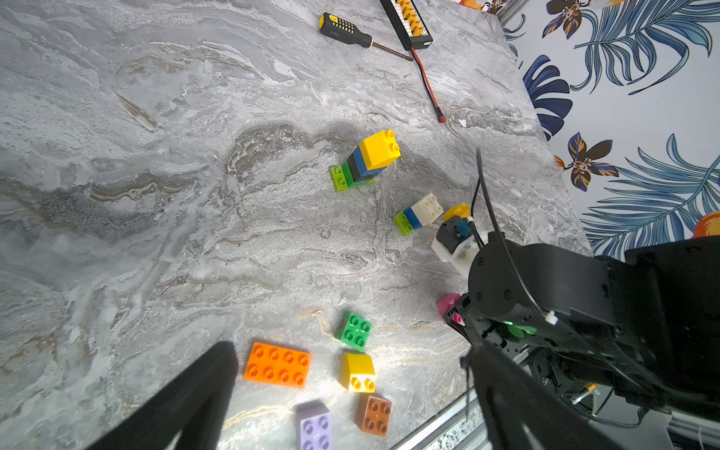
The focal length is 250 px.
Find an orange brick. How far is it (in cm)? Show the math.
Location: (278, 366)
Opposite edges: (248, 360), (307, 373)
Size in the image = sqrt((307 - 248)^2 + (373 - 360)^2) = 60 px
True size ≈ 6.2 cm
Depth = focal length * true size / size in the image = 250 * 6.2 / 60 = 25.8 cm
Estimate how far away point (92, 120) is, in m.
0.255
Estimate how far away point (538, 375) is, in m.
0.412
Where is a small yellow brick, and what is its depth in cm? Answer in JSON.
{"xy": [463, 207], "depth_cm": 41.6}
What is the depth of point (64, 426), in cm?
19.8
